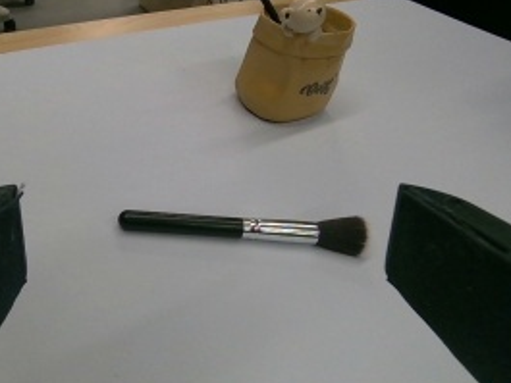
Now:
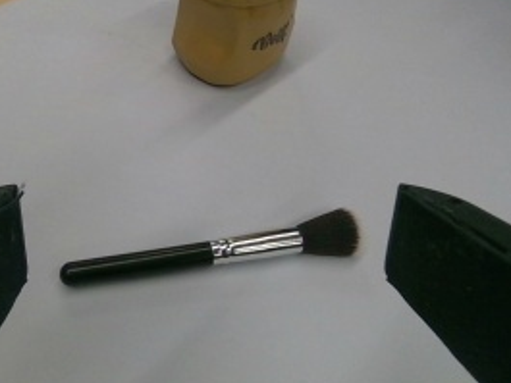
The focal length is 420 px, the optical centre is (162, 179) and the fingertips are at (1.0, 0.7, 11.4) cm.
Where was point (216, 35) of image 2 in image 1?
[272, 77]
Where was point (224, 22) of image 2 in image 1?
[280, 66]
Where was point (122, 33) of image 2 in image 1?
[194, 72]
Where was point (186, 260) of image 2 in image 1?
[220, 228]
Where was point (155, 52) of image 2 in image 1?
[218, 89]
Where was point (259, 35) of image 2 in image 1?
[307, 82]
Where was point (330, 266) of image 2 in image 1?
[339, 261]
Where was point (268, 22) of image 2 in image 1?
[316, 73]
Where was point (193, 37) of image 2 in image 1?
[253, 77]
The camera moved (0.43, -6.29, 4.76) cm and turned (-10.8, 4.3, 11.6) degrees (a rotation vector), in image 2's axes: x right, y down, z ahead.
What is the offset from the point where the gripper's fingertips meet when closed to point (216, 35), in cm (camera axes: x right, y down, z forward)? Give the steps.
In image 1: (272, 77)
Lens distortion: small
With the camera's turn undone = (272, 77) rotated by (10.8, -4.3, -11.6) degrees = (213, -28)
Shift in y = -28 - 35 = -63 px
Pixels from centre = -28 - 179 = -207 px
Depth = (focal length * move down - pixels from centre * move ahead) / shift = (420 * (-6.29) - (-207) * 4.76) / (-63) = (-2641.8 - (-985.32)) / (-63) = -1656.48 / (-63) = 26.3 cm
Right of the camera = (x - centre x) * depth / focal length = (216 - 162) * 26.3 / 420 = 3.4 cm
Down from the camera = (y - centre y) * depth / focal length = (35 - 179) * 26.3 / 420 = -9.0 cm
Offset = (right, down, depth) - fingertips = (3.4, -9.0, 26.3) - (1.0, 0.7, 11.4) = (2.4, -9.7, 14.9) cm
Is that point where the fingertips would close? no
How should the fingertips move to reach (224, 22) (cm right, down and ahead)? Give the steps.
In image 1: (280, 66)
Lens distortion: small
With the camera's turn undone = (280, 66) rotated by (10.8, -4.3, -11.6) degrees = (220, -42)
Shift in y = -42 - 22 = -64 px
Pixels from centre = -42 - 179 = -221 px
Depth = (focal length * move down - pixels from centre * move ahead) / shift = (420 * (-6.29) - (-221) * 4.76) / (-64) = (-2641.8 - (-1051.96)) / (-64) = -1589.84 / (-64) = 24.8 cm
Right of the camera = (x - centre x) * depth / focal length = (224 - 162) * 24.8 / 420 = 3.7 cm
Down from the camera = (y - centre y) * depth / focal length = (22 - 179) * 24.8 / 420 = -9.3 cm
Offset = (right, down, depth) - fingertips = (3.7, -9.3, 24.8) - (1.0, 0.7, 11.4) = (2.7, -10.0, 13.4) cm
Is that point where the fingertips would close? no
